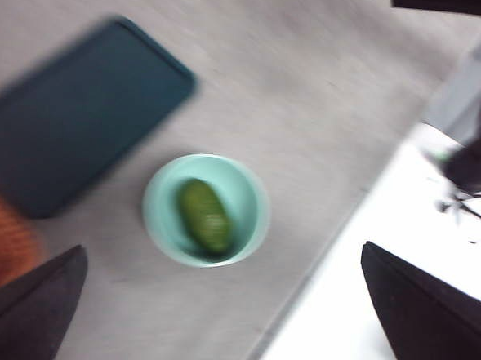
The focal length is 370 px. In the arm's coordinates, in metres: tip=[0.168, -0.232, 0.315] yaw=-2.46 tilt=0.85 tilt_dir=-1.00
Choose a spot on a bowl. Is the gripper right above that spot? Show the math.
Bowl: at (248, 214)
Going straight down, the gripper lands at: (194, 325)
Offset right in the picture ≈ 0.055 m
Offset up in the picture ≈ 0.110 m
Picture right, in the arm's axes = (cos(yaw), sin(yaw)) = (cos(-2.46), sin(-2.46)) = (-0.777, -0.630)
Picture up, in the arm's axes = (-sin(yaw), cos(yaw)) = (0.630, -0.777)
Move = offset right × picture right + offset up × picture up = 0.055 × (-0.777, -0.630) + 0.110 × (0.630, -0.777) = (0.027, -0.120) m
Target = tip + move = (0.168, -0.232) + (0.027, -0.120) = (0.195, -0.352) m
Distance to move = √(0.027² + (-0.120)²) = 0.123 m
Lined up (within 0.02 m)? 0.123 ≥ 0.02, so no
